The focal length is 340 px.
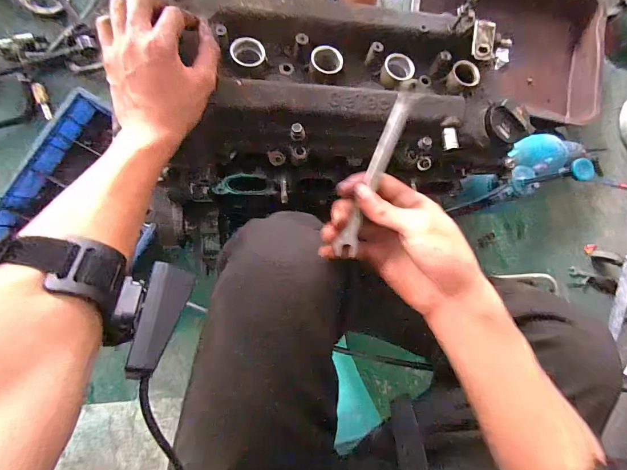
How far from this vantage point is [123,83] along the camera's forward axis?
285 millimetres

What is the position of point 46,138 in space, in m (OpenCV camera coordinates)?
(-0.608, -0.224, 0.770)

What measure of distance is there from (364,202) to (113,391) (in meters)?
0.87

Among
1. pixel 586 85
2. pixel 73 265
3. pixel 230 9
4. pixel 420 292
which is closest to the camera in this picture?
pixel 73 265

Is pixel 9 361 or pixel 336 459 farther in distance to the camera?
pixel 336 459

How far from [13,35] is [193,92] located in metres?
0.89

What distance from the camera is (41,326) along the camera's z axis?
0.17 metres

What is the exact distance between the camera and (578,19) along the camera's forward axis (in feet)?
3.15

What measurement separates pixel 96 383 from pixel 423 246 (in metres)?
0.88

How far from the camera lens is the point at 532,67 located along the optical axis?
1.03m

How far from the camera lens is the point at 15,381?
0.492 ft

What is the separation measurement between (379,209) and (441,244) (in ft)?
0.17

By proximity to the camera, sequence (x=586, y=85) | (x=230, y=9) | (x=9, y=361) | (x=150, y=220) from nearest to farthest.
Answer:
(x=9, y=361) → (x=230, y=9) → (x=150, y=220) → (x=586, y=85)

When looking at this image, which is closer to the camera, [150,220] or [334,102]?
[334,102]

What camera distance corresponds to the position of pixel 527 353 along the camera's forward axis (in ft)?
0.84

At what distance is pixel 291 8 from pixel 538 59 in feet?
3.38

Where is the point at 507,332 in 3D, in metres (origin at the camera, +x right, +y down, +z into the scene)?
(0.145, 0.072, 0.252)

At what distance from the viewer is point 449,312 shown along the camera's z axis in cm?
25.5

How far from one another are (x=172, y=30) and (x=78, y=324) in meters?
0.24

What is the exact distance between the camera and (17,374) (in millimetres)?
152

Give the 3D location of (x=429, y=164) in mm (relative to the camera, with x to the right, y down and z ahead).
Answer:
(152, -93, 430)

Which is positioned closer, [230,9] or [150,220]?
[230,9]

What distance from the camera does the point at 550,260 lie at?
1047mm
